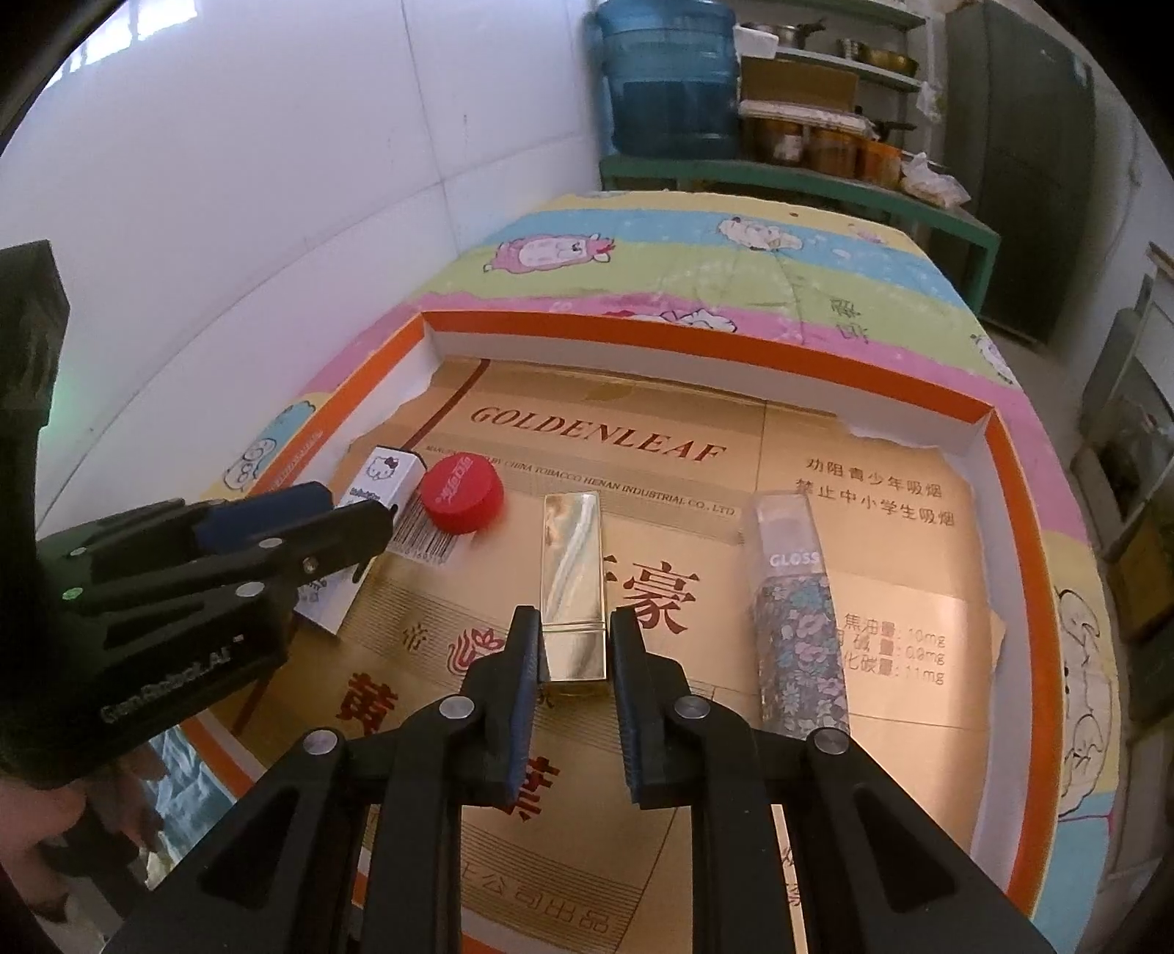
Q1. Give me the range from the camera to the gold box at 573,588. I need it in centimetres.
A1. It's roughly 12.1cm from the lens.

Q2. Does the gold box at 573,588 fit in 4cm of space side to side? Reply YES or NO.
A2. YES

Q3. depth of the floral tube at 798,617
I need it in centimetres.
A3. I'd say 10.7cm.

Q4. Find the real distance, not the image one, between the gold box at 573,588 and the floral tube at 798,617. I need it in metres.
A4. Straight line: 0.062m.

